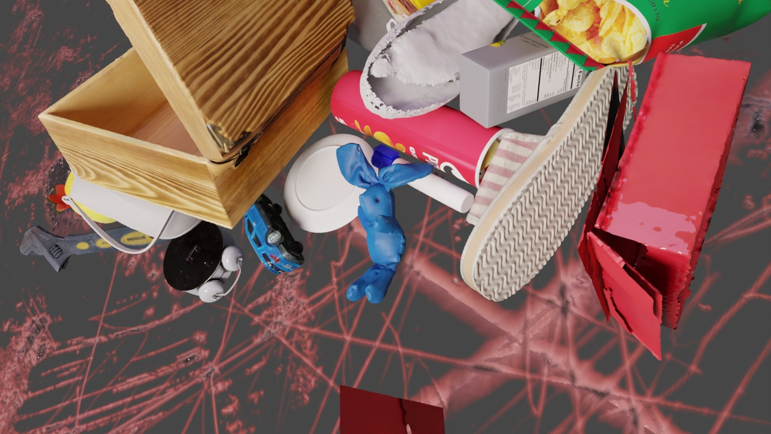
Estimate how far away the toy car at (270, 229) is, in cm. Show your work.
Edge pixels: (254, 202), (292, 271)
Physical size ≈ 9.4 cm
Size in the image = sqrt((292 - 254)^2 + (271 - 202)^2) = 79 px
Focal length ≈ 550 px
Depth = focal length * physical size / size in the image = 550 * 9.4 / 79 = 65.4 cm
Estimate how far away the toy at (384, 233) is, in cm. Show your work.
Edge pixels: (392, 165), (353, 301)
Physical size ≈ 15.1 cm
Size in the image = sqrt((392 - 353)^2 + (301 - 165)^2) = 141 px
Depth = focal length * physical size / size in the image = 550 * 15.1 / 141 = 58.9 cm
